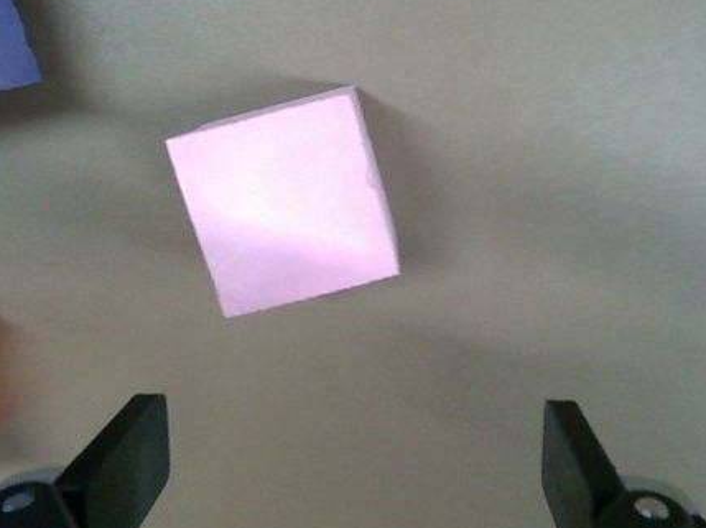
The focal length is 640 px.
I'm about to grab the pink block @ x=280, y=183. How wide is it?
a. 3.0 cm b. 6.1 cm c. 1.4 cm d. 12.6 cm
b.

